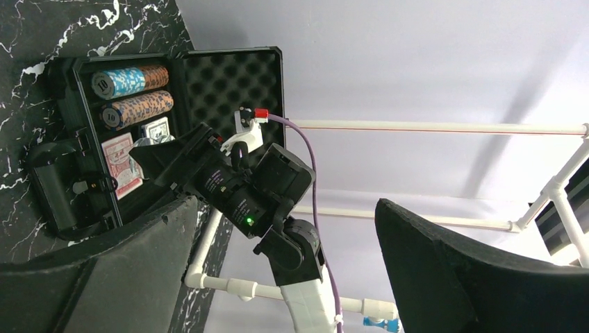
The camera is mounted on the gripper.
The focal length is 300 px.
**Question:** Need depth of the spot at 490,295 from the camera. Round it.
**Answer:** Relative to the camera, the spot at 490,295 sits at a depth of 0.06 meters.

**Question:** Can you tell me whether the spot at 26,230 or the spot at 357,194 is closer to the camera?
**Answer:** Looking at the spot at 26,230 and the spot at 357,194, what sits nearer the lens is the spot at 26,230.

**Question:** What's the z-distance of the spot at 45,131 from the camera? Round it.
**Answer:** In camera coordinates, the spot at 45,131 has a depth of 0.37 meters.

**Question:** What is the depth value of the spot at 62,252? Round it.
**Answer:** The spot at 62,252 lies at roughly 0.08 meters from the camera.

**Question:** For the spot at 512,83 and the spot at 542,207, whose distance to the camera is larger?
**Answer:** Of the spot at 512,83 and the spot at 542,207, the one with the larger depth is the spot at 542,207.

